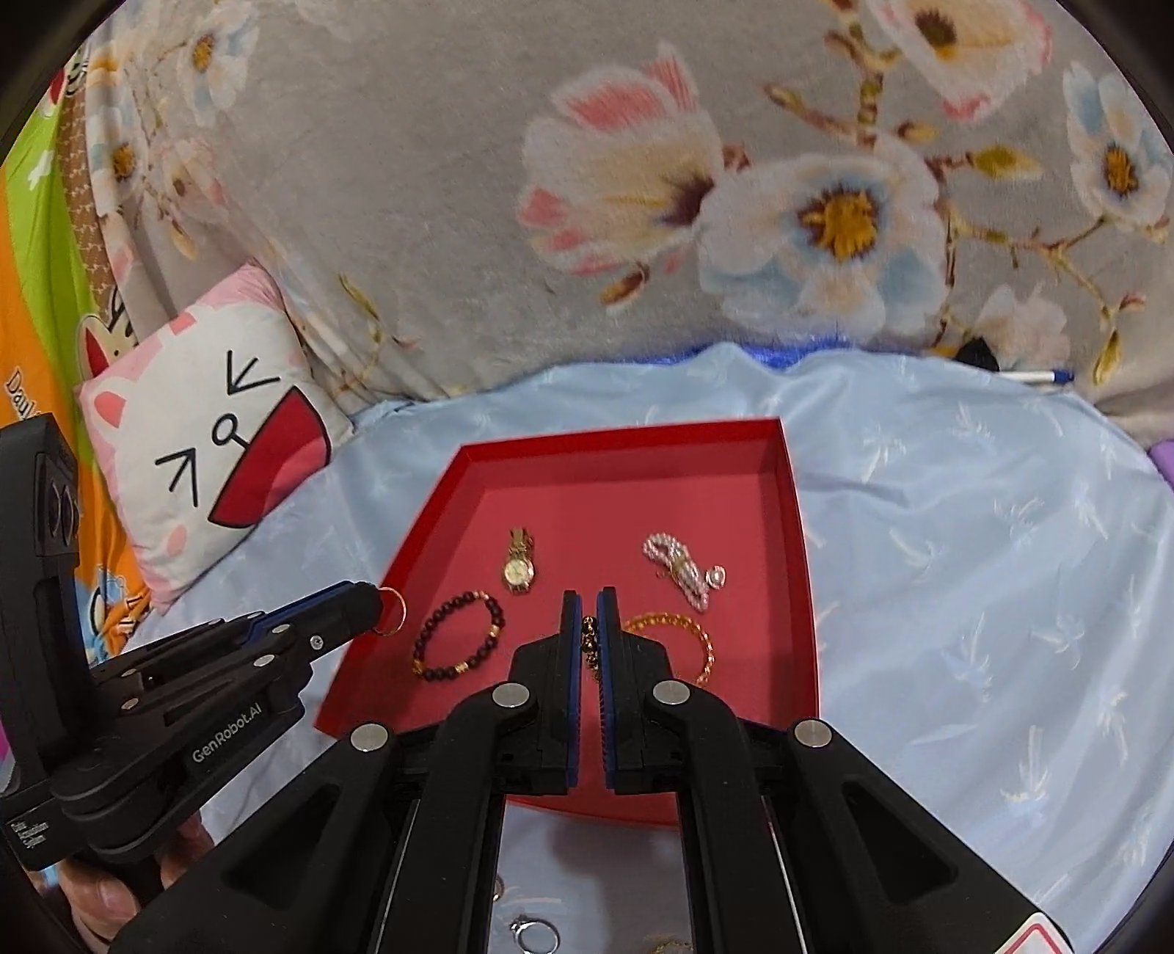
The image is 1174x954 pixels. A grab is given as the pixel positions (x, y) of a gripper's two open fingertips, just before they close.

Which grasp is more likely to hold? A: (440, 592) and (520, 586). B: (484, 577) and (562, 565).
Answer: B

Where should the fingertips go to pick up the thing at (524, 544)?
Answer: [[496, 566], [551, 558]]

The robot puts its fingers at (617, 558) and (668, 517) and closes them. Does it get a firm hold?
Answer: No

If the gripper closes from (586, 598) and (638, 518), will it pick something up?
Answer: No

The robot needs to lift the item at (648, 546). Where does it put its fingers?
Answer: [[655, 585], [709, 553]]

